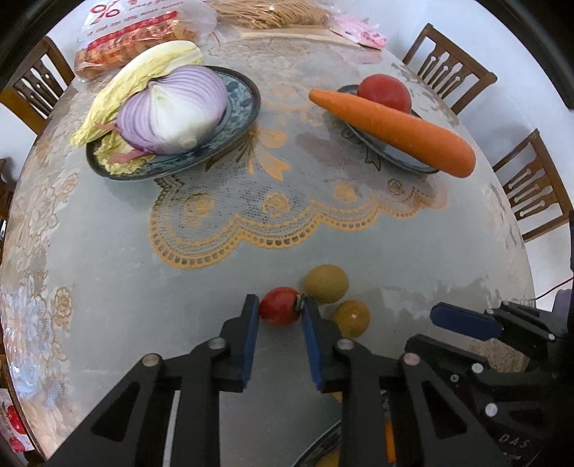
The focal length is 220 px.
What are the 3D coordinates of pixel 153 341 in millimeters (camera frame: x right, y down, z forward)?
(-80, 62, 116)

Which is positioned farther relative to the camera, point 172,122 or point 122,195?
point 122,195

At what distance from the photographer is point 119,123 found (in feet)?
0.351

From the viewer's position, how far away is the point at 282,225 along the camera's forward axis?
0.154 metres

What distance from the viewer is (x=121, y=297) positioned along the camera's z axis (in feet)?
0.397

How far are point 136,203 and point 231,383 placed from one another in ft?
0.482

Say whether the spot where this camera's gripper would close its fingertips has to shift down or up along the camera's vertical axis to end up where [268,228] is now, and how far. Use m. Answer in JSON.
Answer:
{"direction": "up", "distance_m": 0.047}

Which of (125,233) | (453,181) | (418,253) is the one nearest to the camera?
(125,233)

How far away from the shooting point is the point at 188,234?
14.2 cm

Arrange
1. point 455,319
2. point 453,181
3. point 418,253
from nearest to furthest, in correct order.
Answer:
1. point 455,319
2. point 418,253
3. point 453,181

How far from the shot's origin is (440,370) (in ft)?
0.254

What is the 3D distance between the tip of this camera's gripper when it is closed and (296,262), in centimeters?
3.2

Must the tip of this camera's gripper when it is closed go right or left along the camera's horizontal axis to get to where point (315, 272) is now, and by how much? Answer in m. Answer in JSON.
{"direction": "right", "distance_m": 0.023}

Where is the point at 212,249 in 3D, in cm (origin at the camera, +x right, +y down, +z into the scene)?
(-4.3, 0.3, 14.2)

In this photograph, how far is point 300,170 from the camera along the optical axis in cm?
17.2

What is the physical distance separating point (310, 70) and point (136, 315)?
1.148ft

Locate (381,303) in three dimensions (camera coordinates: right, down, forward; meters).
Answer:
(0.077, 0.042, 0.145)

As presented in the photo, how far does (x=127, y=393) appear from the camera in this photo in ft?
0.155

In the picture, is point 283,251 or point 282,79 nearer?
point 283,251

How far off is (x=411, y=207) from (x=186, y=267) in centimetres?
19.8

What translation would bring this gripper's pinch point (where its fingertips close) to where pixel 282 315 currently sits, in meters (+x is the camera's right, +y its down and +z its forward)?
(0.003, 0.003, -0.016)

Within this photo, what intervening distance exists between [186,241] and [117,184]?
9.0cm

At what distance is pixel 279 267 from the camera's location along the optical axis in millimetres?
144

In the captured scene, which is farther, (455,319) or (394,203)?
(394,203)

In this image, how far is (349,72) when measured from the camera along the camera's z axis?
0.259 meters

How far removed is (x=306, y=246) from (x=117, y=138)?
0.197m

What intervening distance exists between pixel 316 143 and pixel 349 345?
172 mm
